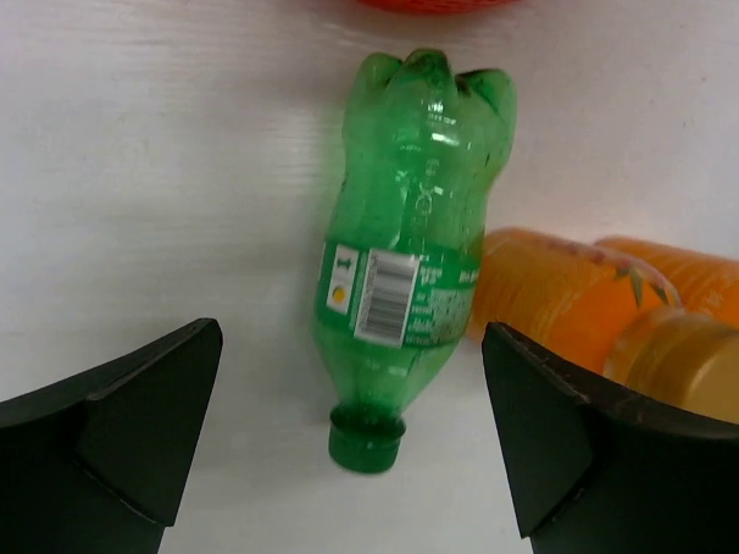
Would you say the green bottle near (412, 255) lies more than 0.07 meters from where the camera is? Yes.
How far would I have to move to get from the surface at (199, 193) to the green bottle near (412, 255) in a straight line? 0.090 meters.
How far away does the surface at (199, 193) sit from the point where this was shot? 0.187 meters.
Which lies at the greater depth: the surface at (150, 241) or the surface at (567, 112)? The surface at (567, 112).
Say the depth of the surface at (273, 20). 0.178 meters.
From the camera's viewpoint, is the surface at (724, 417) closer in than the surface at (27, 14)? Yes.
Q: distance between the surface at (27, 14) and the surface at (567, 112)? 0.216 meters.
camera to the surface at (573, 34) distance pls 0.213 meters.
